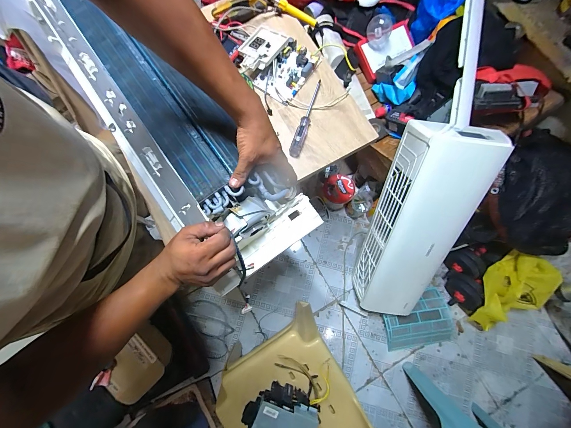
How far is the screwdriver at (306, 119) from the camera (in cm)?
63.5
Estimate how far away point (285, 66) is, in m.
0.648
